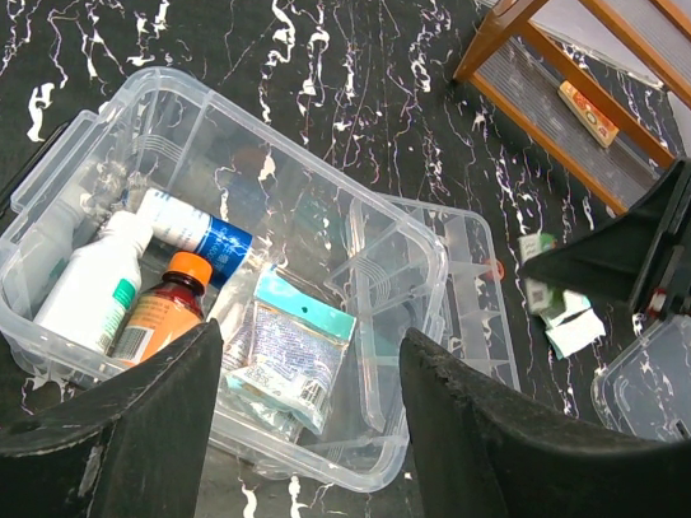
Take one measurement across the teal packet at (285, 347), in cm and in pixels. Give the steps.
True span ~ 6.2 cm
Edges: (252, 336), (339, 367)
Apparent span = sqrt((339 - 252)**2 + (367 - 336)**2) = 92 px
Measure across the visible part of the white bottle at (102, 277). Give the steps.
True span ~ 4.2 cm
Edges: (71, 261), (135, 295)
Apparent span = sqrt((135 - 71)**2 + (295 - 261)**2) = 72 px
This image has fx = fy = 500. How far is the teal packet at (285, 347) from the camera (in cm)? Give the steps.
Depth = focal length * true span / apparent span = 500 * 6.2 / 92 = 33.7 cm
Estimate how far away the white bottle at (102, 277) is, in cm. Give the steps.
Depth = focal length * true span / apparent span = 500 * 4.2 / 72 = 29.2 cm
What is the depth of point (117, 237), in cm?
31.5
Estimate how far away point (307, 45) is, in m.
0.501
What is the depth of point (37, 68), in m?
0.368
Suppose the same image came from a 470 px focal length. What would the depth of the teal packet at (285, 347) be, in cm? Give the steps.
Depth = focal length * true span / apparent span = 470 * 6.2 / 92 = 31.7 cm
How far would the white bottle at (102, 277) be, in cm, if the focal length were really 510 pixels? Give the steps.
Depth = focal length * true span / apparent span = 510 * 4.2 / 72 = 29.8 cm
